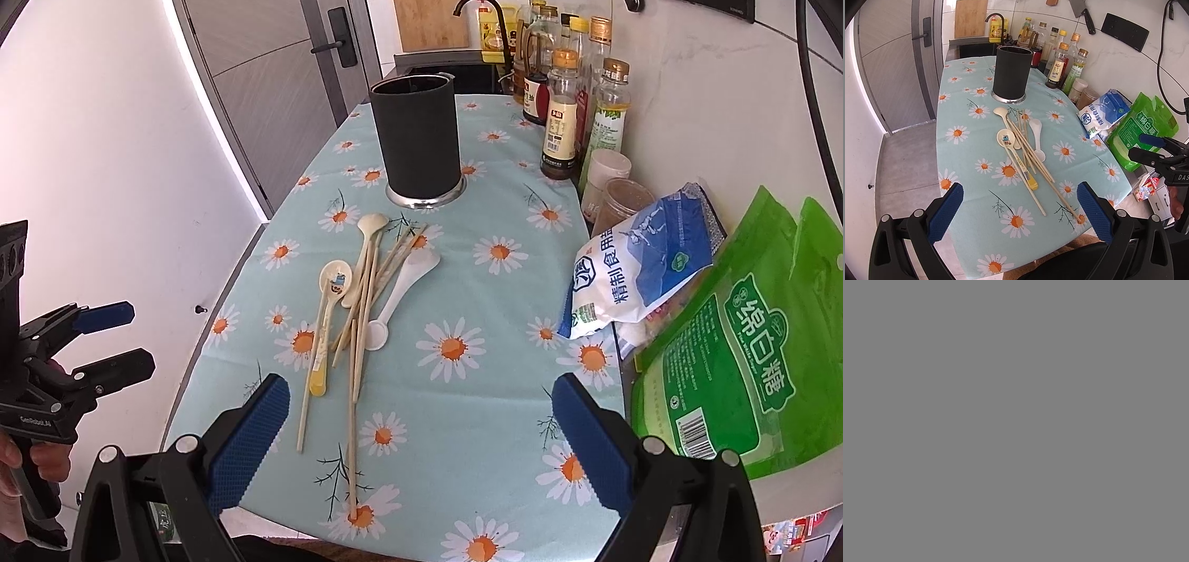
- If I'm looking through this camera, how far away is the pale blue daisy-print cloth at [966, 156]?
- Looking through the camera, the pale blue daisy-print cloth at [966, 156] is about 11.6 in away.
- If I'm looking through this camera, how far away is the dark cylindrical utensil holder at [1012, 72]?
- Looking through the camera, the dark cylindrical utensil holder at [1012, 72] is about 14.1 in away.
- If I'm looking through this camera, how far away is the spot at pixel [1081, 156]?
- Looking through the camera, the spot at pixel [1081, 156] is about 13.5 in away.
